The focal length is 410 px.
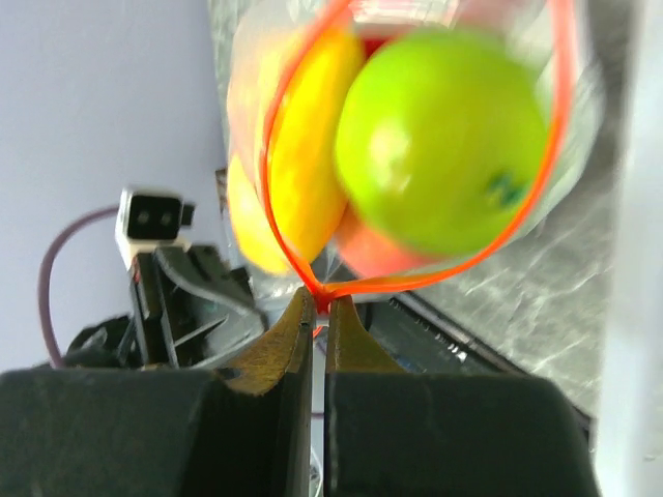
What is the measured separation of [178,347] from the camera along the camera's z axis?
273mm

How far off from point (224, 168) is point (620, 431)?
621 millimetres

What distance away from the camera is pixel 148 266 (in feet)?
0.970

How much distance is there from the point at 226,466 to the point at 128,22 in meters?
0.626

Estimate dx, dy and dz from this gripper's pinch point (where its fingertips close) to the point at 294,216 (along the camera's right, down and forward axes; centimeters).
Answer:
(-1.6, -3.2, 4.2)

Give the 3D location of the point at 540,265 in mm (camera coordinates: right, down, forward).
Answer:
(132, 13, 266)

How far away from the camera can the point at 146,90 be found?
0.565 m

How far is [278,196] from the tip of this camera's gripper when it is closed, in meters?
0.062

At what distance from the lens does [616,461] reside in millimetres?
267

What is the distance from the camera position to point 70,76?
507mm

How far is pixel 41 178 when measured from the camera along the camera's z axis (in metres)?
0.534

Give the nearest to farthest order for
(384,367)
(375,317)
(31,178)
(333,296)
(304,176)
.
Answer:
(384,367) → (333,296) → (304,176) → (375,317) → (31,178)

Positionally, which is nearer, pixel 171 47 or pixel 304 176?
pixel 304 176

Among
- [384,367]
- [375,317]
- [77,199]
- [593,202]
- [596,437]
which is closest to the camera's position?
[384,367]

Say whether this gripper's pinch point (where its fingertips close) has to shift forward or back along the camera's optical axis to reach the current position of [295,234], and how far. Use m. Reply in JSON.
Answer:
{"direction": "forward", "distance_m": 0.044}

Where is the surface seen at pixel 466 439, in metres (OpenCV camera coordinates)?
(0.010, 0.015, 0.030)

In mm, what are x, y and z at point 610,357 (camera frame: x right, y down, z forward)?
(167, 68, 247)

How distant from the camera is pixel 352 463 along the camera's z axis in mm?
29

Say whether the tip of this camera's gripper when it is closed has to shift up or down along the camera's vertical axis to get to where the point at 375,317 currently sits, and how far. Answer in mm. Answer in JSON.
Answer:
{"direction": "down", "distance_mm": 58}

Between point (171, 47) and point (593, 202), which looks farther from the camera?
point (171, 47)

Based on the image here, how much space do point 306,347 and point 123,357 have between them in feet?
0.967

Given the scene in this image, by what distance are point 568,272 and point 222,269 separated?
23.8cm

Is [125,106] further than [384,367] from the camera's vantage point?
Yes

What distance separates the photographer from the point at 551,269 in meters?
0.260

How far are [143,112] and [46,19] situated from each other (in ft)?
0.468

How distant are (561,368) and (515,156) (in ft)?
0.628

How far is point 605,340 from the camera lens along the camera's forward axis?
246 millimetres
